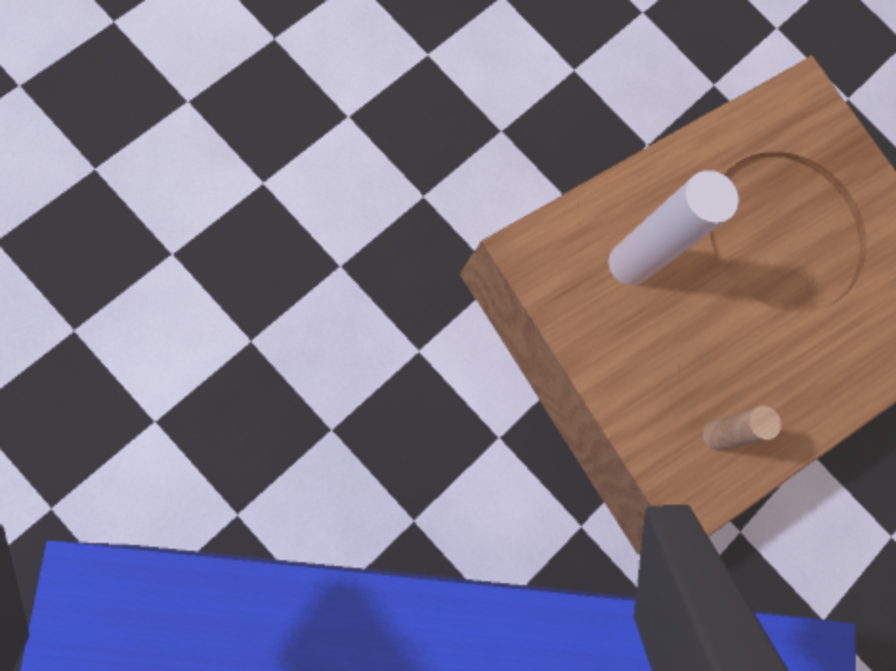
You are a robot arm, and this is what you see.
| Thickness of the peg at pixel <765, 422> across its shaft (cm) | 0.8 |
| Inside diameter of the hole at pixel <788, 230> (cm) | 4.9 |
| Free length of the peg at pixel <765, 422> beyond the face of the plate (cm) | 2.6 |
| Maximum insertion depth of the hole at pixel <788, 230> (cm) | 0.4 |
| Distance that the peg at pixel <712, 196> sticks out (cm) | 5.1 |
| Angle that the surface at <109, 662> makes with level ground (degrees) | 0 |
